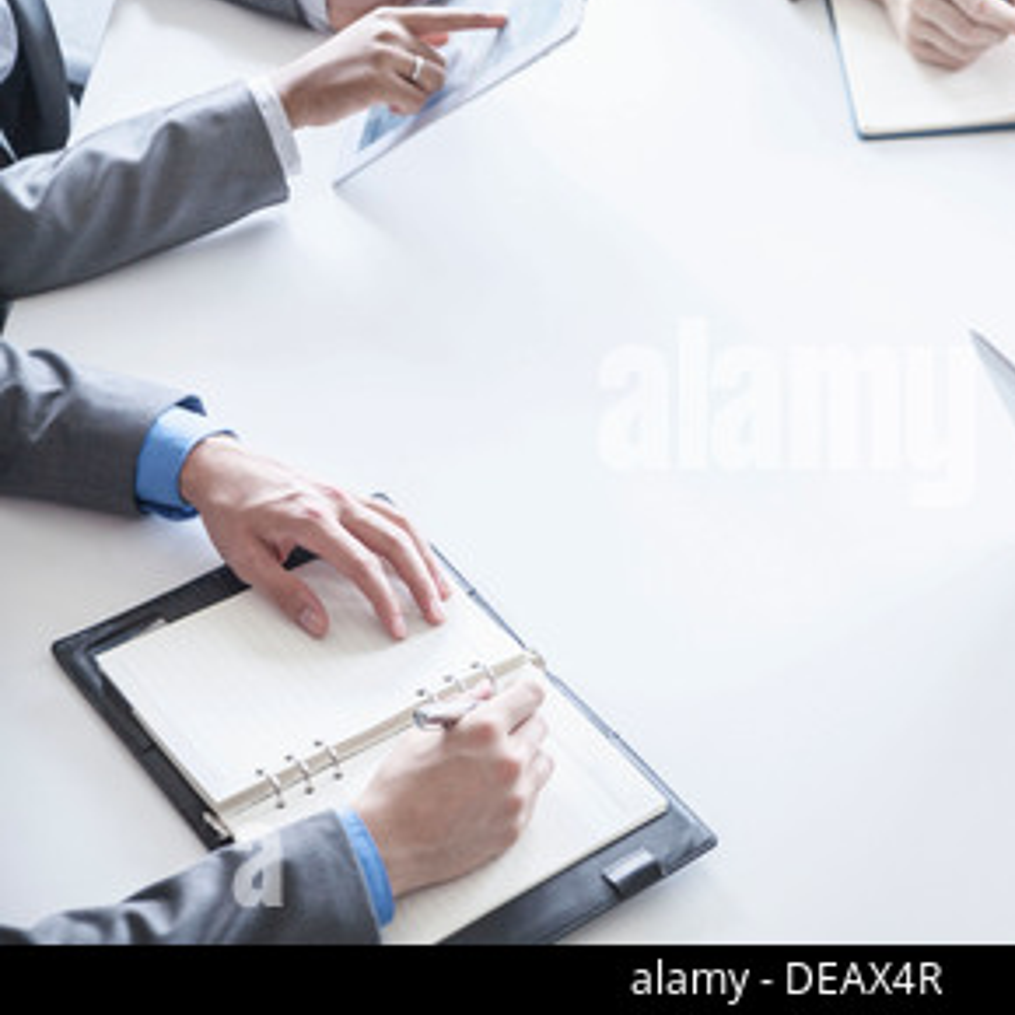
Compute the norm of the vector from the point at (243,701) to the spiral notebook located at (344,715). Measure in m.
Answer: 0.06
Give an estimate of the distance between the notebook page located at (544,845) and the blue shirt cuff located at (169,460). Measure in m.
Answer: 0.37
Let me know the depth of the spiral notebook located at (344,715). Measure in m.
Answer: 1.73
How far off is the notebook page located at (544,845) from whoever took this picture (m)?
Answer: 1.67
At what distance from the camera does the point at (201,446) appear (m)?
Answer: 1.85
